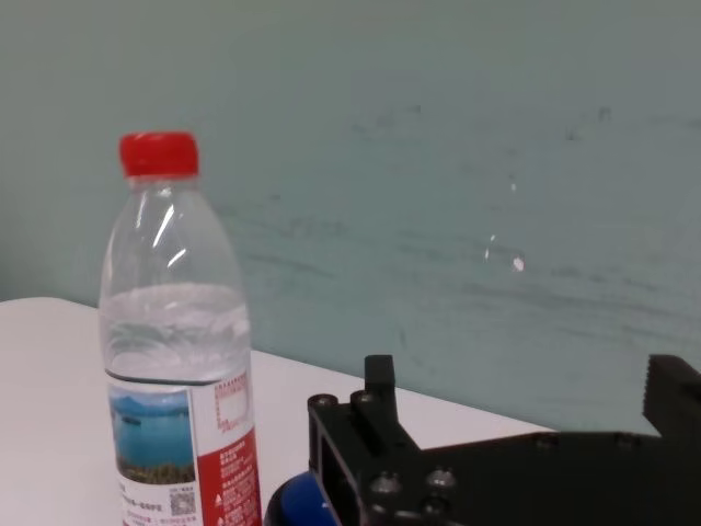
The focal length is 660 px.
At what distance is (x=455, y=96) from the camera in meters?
0.504

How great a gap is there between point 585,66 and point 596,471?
386mm

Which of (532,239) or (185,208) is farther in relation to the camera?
(532,239)

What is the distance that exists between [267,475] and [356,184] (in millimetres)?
257

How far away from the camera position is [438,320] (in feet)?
1.814

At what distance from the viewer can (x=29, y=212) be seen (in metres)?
0.953

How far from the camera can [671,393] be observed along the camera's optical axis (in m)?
0.167

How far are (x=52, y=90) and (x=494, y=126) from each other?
0.623 meters

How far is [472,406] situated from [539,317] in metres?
0.101

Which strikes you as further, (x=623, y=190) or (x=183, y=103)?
(x=183, y=103)

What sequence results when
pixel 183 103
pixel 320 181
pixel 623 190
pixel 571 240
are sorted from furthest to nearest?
pixel 183 103 → pixel 320 181 → pixel 571 240 → pixel 623 190

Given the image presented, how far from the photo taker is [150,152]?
274mm

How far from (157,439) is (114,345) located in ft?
0.142

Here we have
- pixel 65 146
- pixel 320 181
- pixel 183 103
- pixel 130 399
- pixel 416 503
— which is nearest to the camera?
pixel 416 503

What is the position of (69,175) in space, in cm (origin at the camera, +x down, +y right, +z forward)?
(-12.5, -37.8, 86.8)

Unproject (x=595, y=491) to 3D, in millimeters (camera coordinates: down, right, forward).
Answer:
(35, 37, 107)

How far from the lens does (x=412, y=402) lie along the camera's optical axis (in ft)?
1.830

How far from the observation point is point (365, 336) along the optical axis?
0.607 metres

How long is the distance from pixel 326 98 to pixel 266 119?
7.8 centimetres

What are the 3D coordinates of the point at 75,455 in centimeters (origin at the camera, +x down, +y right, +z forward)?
(13.2, -20.6, 48.3)

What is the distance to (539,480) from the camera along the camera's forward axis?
109 millimetres

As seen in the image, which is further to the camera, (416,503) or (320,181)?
(320,181)

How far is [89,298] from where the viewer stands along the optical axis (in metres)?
0.898
